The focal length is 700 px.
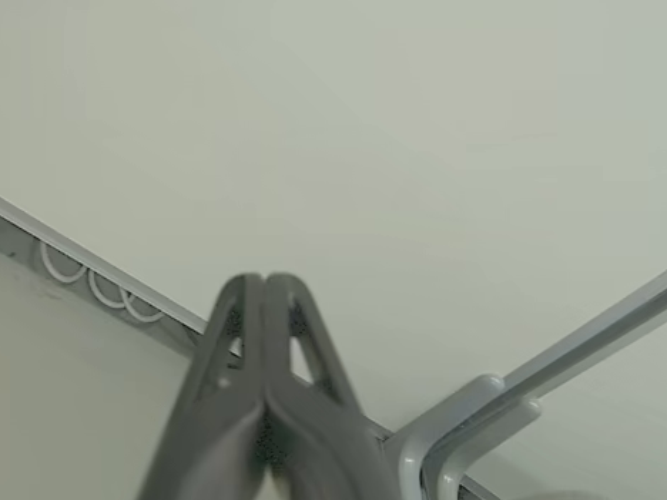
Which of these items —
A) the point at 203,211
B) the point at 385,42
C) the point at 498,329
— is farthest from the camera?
the point at 498,329

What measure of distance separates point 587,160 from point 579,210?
2.34 inches

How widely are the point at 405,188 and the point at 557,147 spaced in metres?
0.151

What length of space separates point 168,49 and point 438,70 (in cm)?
24.2

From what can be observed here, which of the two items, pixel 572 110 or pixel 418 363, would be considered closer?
pixel 572 110

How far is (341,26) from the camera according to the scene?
0.610 metres

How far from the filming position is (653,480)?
3.432 ft

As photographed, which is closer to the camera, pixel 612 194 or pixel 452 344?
pixel 612 194

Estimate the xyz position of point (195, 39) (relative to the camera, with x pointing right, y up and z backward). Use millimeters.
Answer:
(-121, 186, -606)

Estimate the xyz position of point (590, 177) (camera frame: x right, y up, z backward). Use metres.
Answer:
(0.257, 0.073, -0.722)

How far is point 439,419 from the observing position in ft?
3.041

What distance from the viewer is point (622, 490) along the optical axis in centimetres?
105.7

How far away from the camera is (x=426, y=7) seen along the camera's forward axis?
23.89 inches

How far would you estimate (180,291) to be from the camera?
77.6cm

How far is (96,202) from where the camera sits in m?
0.698

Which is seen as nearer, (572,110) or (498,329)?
(572,110)

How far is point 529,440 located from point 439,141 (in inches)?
19.70

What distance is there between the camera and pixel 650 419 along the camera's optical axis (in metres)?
0.963

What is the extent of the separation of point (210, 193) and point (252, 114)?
97 millimetres

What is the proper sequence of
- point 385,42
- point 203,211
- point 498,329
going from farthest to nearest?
point 498,329 > point 203,211 > point 385,42

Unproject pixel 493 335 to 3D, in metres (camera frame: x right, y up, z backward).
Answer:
(0.188, -0.101, -0.846)

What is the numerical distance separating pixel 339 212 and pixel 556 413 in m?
0.445

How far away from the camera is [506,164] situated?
70.7cm
